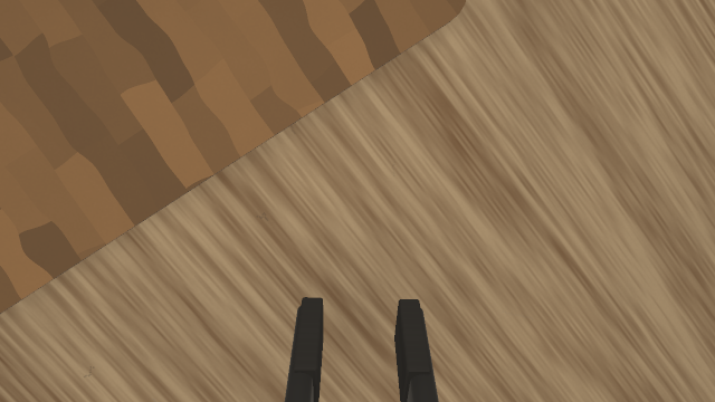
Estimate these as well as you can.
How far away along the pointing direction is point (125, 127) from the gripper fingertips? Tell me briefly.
34 mm ahead.

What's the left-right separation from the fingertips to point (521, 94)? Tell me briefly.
Roughly 56 mm right.

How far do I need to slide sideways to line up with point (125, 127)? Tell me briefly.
Roughly 73 mm left.

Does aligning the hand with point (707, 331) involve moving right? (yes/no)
yes

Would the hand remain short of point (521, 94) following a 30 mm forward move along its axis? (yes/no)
yes

